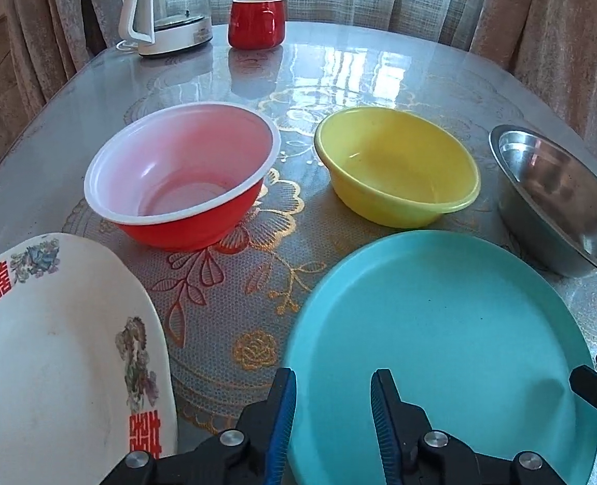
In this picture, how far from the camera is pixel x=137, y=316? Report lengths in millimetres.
122
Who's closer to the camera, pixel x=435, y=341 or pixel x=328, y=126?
pixel x=435, y=341
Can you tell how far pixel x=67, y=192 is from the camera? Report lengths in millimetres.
224
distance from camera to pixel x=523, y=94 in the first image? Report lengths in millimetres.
501
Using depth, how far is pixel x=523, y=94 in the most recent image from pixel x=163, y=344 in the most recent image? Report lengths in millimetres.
748
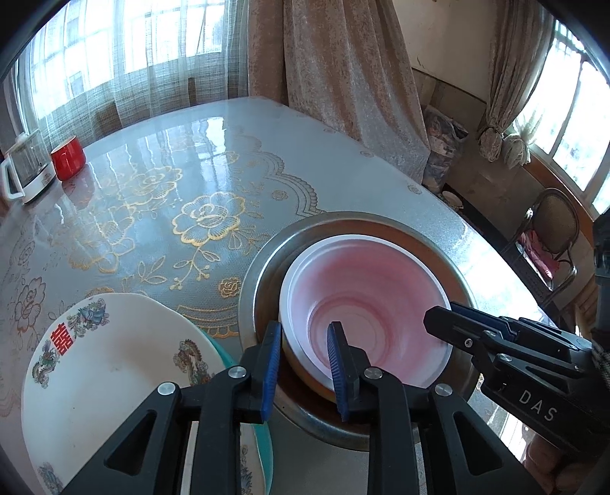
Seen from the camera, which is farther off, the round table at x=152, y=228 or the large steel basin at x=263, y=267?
round table
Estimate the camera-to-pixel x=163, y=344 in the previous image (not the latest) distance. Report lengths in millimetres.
112
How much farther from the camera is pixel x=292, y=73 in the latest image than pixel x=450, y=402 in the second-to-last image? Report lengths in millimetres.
539
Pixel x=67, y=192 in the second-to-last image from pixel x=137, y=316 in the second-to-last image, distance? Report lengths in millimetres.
187
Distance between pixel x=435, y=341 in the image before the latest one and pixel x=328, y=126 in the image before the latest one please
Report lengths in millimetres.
154
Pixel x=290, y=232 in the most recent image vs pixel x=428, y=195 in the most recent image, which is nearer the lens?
pixel x=290, y=232 in the most recent image
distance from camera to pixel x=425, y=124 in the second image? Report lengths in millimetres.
1472
